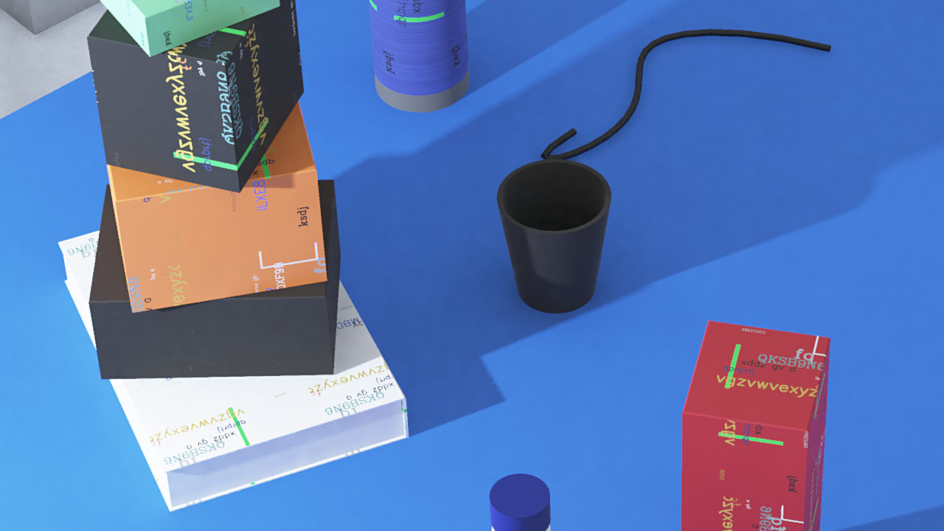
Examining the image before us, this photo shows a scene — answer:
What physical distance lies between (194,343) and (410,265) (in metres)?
0.195

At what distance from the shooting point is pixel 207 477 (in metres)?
1.828

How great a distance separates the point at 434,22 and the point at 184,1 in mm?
386

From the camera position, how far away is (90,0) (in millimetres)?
3521

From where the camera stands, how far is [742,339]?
5.389 ft

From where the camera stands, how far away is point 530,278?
192.7 cm

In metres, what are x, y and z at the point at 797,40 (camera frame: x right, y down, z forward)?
(0.227, -0.157, 2.137)

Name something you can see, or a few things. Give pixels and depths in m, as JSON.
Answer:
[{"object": "cup", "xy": [554, 231], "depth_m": 1.889}]

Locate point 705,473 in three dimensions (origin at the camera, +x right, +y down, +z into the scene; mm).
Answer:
(124, 111, 1630)

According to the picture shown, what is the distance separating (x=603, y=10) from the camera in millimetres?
2178

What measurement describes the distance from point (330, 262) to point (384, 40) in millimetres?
264

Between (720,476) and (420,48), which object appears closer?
(720,476)

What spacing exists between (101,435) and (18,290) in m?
0.150

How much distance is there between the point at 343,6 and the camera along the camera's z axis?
7.197 ft

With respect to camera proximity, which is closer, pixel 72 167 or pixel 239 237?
pixel 239 237

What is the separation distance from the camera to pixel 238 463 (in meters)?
1.831

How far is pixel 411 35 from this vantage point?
205.7cm

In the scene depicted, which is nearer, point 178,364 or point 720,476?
point 720,476
